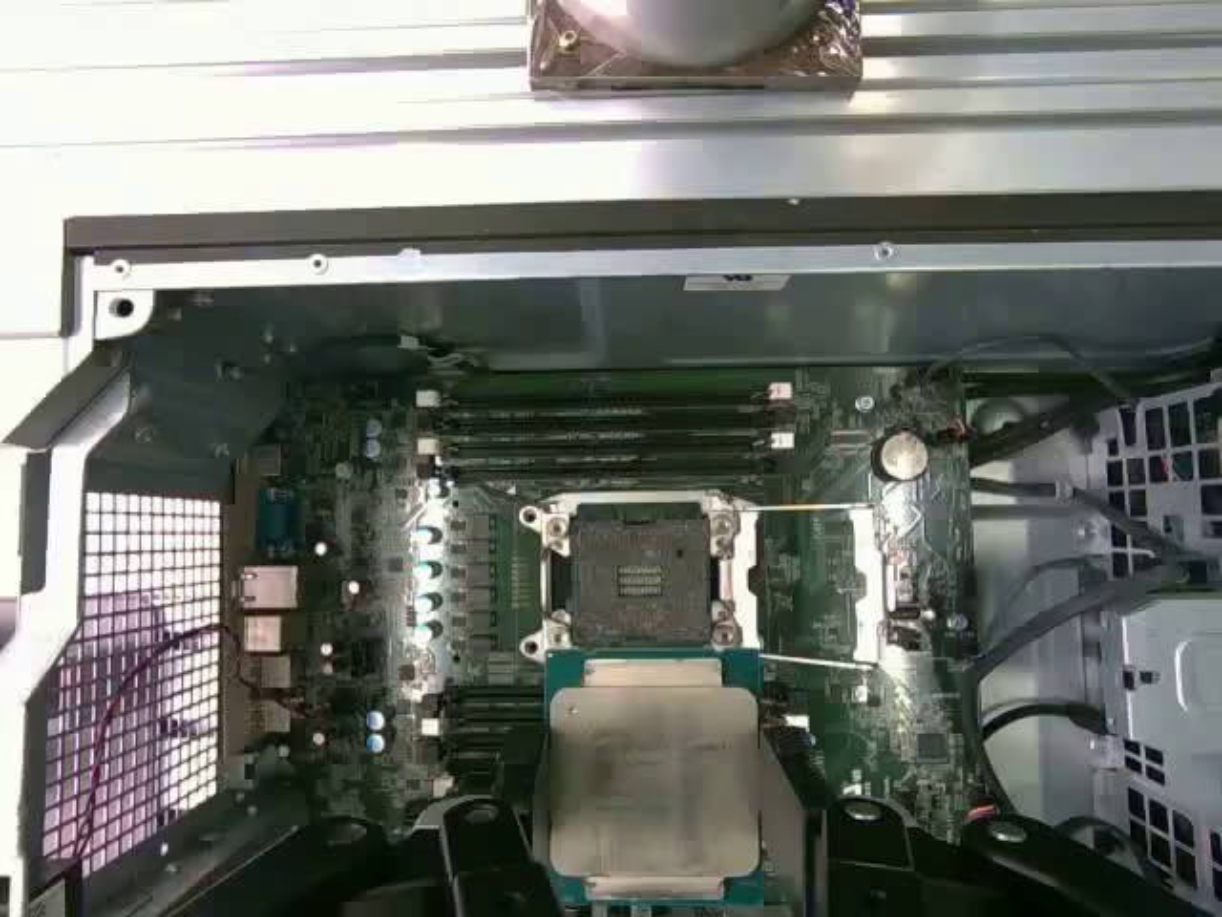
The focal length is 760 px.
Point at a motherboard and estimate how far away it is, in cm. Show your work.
Position in the image: (468, 524)
Opposite edges: (245, 601), (969, 601)
Span in the image = 969 − 245 = 724 px
Real span ≈ 29.9 cm
Depth = focal length × real span ÷ span in the image = 760 × 29.9 ÷ 724 = 31.4 cm
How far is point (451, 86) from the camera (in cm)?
36.9
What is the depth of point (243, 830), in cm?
27.9
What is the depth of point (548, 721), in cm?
15.7
